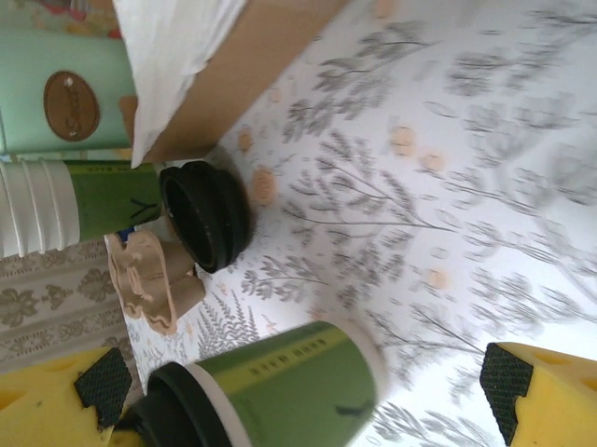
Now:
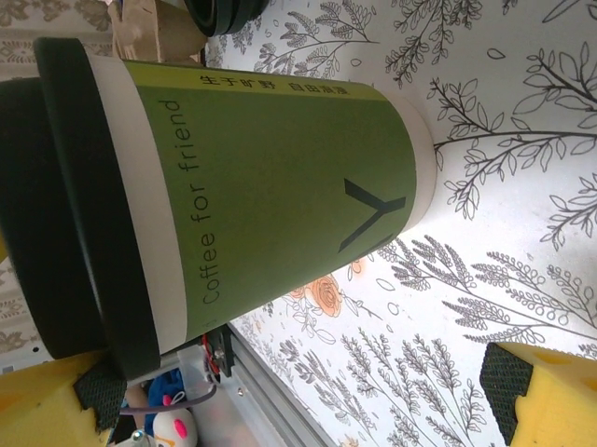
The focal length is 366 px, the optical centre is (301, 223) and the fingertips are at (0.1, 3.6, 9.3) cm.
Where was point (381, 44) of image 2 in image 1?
[331, 285]
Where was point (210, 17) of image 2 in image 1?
[211, 262]
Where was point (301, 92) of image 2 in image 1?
[302, 357]
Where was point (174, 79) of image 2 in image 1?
[240, 379]
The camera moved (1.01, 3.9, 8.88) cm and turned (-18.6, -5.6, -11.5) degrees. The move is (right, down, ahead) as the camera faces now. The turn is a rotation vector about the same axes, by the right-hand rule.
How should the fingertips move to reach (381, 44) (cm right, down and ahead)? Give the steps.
In image 1: (331, 285)
Lens distortion: small
Without the rotation = (331, 285) rotated by (18.6, 5.6, 11.5) degrees = (366, 174)
Shift in y = 174 − 44 = 130 px
Pixels from centre = 174 − 223 = -49 px
Depth = (focal length × move down − pixels from centre × move ahead) ÷ shift = (366 × 3.9 − (-49) × 8.88) ÷ 130 = (1427.4 − (-435.12)) ÷ 130 = 1862.52 ÷ 130 = 14.3 cm
Right of the camera = (x − centre x) × depth ÷ focal length = (381 − 301) × 14.3 ÷ 366 = 3.1 cm
Down from the camera = (y − centre y) × depth ÷ focal length = (44 − 223) × 14.3 ÷ 366 = -7.0 cm
From the fingertips = (right, down, depth) − fingertips = (3.1, -7.0, 14.3) − (0.1, 3.6, 9.3) = (3.0, -10.6, 5.0) cm
Would closing now pinch that exact spot? no
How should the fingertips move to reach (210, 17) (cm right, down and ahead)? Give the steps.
In image 1: (211, 262)
Lens distortion: small
Without the rotation = (211, 262) rotated by (18.6, 5.6, 11.5) degrees = (253, 127)
Shift in y = 127 − 17 = 110 px
Pixels from centre = 127 − 223 = -96 px
Depth = (focal length × move down − pixels from centre × move ahead) ÷ shift = (366 × 3.9 − (-96) × 8.88) ÷ 110 = (1427.4 − (-852.48)) ÷ 110 = 2279.88 ÷ 110 = 20.7 cm
Right of the camera ≈ -5.2 cm
Down from the camera ≈ -11.8 cm
From the fingertips = (right, down, depth) − fingertips = (-5.2, -11.8, 20.7) − (0.1, 3.6, 9.3) = (-5.3, -15.4, 11.4) cm
Would closing now pinch that exact spot? no
